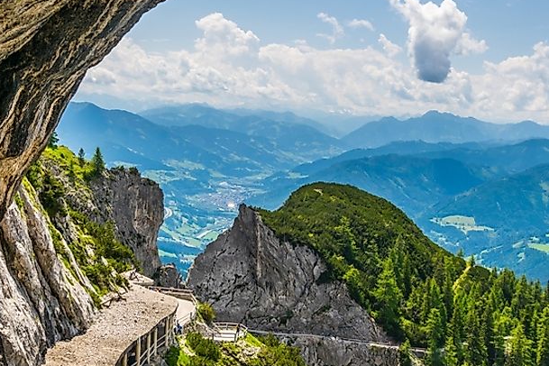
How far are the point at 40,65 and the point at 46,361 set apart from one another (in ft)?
53.8

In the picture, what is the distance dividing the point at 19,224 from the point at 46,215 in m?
8.87

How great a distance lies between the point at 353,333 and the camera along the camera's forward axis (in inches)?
2786

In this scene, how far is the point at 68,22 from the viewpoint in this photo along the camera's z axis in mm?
12286

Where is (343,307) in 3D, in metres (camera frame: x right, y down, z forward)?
(7.70, 13.68, 72.90)

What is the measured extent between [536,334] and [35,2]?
79.3 metres

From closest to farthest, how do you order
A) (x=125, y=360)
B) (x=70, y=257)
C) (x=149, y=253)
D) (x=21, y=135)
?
(x=21, y=135) < (x=125, y=360) < (x=70, y=257) < (x=149, y=253)

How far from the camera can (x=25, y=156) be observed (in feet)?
48.1

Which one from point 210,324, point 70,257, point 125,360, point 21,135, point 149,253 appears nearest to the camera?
point 21,135

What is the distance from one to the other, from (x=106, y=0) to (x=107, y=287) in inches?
1085

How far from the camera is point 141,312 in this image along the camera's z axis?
35.1 m

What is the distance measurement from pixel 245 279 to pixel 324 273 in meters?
9.03

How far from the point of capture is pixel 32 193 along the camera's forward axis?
106 feet

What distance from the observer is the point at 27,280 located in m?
25.3

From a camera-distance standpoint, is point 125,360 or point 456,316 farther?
point 456,316

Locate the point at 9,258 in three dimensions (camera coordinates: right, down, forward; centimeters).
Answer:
(-962, 270, 2444)

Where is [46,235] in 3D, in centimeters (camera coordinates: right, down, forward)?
(-960, 219, 2821)

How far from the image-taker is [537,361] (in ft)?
241

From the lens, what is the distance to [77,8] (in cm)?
1218

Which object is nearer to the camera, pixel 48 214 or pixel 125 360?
pixel 125 360

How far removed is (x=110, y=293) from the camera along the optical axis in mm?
37162

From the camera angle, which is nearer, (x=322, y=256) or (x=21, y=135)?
(x=21, y=135)

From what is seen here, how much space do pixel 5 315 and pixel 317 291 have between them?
54426 mm
